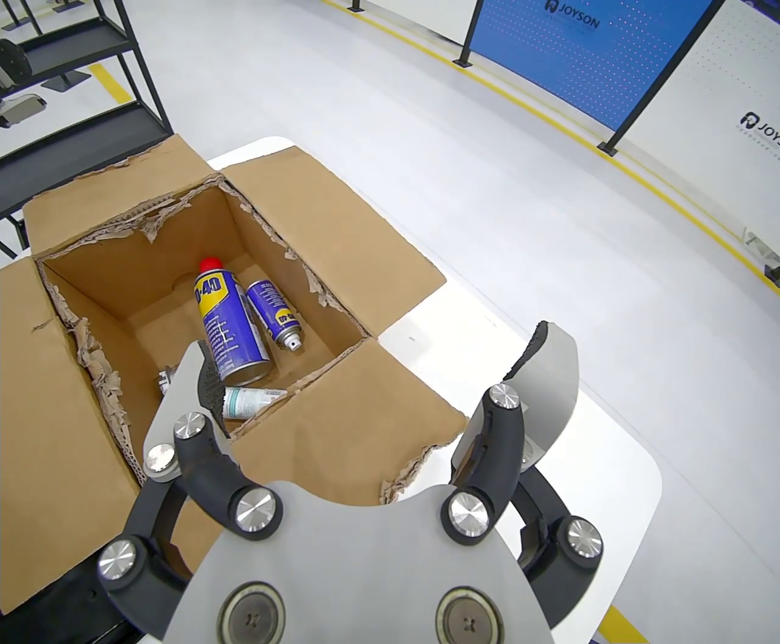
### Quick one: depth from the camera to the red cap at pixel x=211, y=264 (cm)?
44.3 cm

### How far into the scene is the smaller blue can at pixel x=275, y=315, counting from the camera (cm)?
42.1 cm

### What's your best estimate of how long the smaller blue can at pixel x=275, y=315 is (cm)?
11.9 cm

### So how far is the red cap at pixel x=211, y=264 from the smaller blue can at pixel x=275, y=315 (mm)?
128 mm

